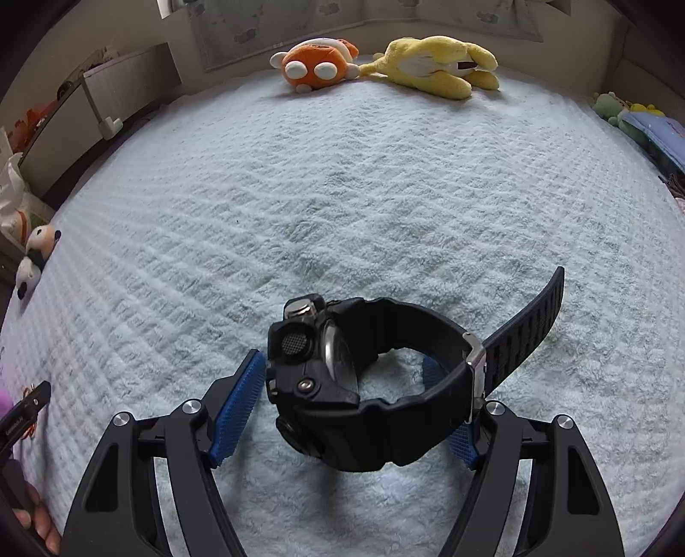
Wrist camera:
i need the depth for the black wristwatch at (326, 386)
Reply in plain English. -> Seen from the camera, the black wristwatch at (326, 386) lies at a depth of 2.7 inches.
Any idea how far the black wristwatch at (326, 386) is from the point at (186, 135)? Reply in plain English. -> The black wristwatch at (326, 386) and the point at (186, 135) are 17.6 inches apart.
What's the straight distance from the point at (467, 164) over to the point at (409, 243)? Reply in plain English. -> Measured point to point, the point at (467, 164) and the point at (409, 243) are 4.3 inches apart.
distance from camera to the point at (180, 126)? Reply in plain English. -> From the lens, the point at (180, 126) is about 14.5 inches away.
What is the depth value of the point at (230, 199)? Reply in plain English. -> The scene depth at the point at (230, 199) is 7.1 inches.
